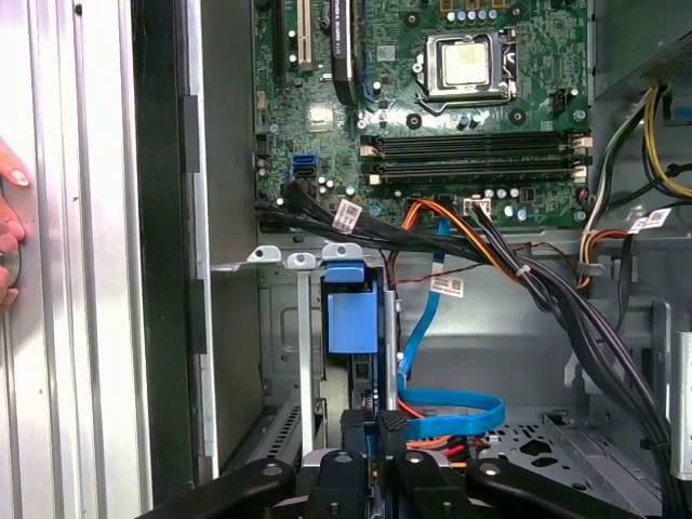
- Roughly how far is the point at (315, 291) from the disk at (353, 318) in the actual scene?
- Roughly 0.8 inches.
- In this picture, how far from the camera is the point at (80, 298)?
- Roughly 14.5 inches.
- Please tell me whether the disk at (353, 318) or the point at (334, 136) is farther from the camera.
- The point at (334, 136).
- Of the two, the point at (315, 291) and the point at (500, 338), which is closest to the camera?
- The point at (315, 291).
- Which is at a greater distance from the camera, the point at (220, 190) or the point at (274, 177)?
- The point at (274, 177).
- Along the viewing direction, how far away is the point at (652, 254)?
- Roughly 9.4 inches.
